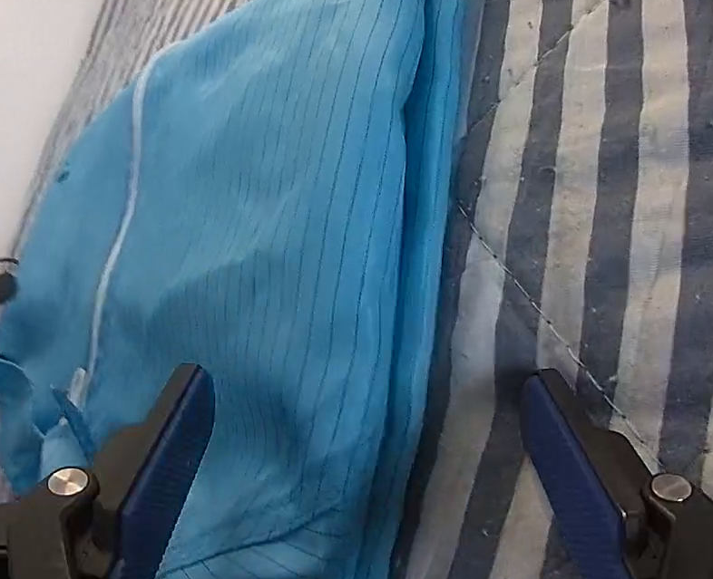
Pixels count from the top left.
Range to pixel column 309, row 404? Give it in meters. 0.12 m.
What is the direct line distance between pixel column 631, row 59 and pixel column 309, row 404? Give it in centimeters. 11 cm.
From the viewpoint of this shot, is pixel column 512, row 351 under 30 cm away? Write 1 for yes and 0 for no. 1
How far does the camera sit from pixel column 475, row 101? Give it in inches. 6 in.
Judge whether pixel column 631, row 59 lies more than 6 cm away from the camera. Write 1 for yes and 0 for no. 1
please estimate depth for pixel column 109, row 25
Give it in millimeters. 532 mm.
